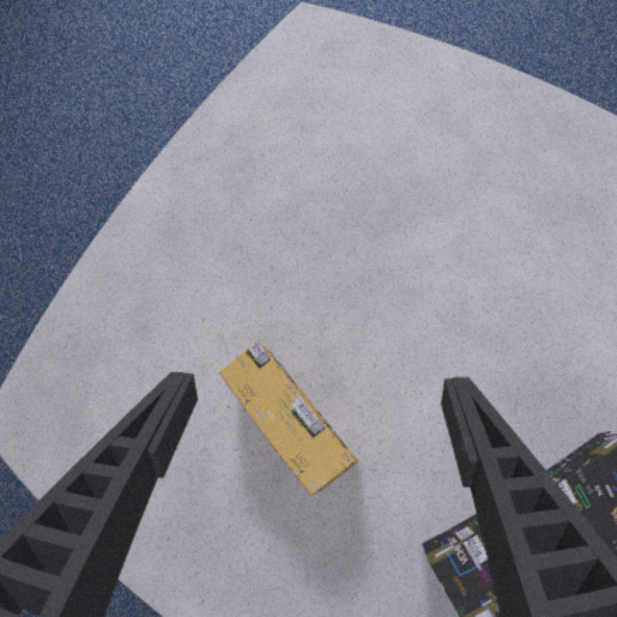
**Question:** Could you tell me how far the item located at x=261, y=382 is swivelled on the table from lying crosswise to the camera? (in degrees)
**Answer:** 52

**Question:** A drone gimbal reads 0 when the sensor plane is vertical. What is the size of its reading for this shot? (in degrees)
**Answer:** 70

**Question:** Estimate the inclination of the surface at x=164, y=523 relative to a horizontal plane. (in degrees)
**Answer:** 0

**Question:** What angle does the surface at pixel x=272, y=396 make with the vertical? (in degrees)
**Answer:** 90

